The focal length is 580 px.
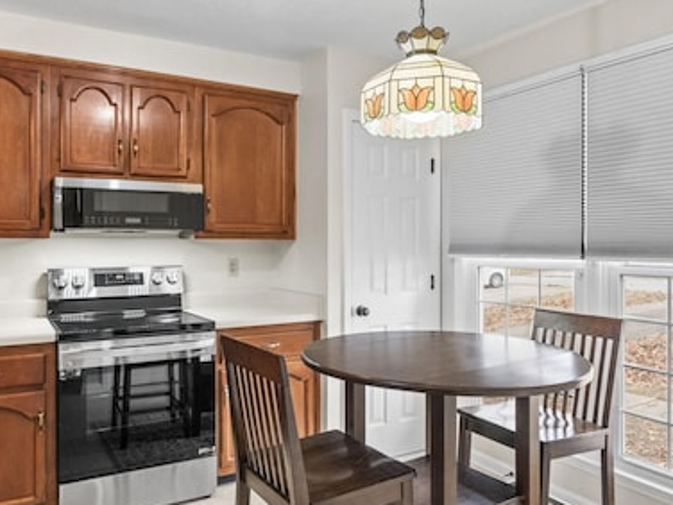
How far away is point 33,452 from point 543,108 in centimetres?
293

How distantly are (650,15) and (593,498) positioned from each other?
2.19 metres

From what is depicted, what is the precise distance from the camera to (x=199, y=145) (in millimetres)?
3236

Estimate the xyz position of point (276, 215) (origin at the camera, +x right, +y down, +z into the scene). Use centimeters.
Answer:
(-37, -22, 351)

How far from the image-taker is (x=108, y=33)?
298 cm

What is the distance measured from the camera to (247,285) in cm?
374

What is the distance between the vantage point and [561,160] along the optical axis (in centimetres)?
296

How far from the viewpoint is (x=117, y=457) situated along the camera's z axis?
8.72ft

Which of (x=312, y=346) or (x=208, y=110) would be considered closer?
(x=312, y=346)

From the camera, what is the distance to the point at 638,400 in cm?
273

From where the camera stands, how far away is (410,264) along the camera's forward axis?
3.59 m

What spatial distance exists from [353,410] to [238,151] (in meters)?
1.79

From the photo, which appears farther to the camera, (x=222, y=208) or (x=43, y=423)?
(x=222, y=208)

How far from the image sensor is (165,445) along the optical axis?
9.15ft

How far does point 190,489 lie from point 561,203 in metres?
2.31

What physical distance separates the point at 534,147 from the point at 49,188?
2479 millimetres

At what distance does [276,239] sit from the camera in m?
3.55

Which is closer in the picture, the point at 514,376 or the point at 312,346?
the point at 514,376

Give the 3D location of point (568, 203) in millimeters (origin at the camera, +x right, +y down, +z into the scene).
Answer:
(1112, -238, 2913)

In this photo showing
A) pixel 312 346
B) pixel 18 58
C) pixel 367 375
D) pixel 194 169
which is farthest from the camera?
pixel 194 169

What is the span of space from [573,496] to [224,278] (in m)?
2.25

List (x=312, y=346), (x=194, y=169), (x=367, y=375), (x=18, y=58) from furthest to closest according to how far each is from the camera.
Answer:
(x=194, y=169)
(x=18, y=58)
(x=312, y=346)
(x=367, y=375)

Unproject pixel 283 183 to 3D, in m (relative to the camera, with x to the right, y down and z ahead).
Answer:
(-0.33, -0.42, 3.53)
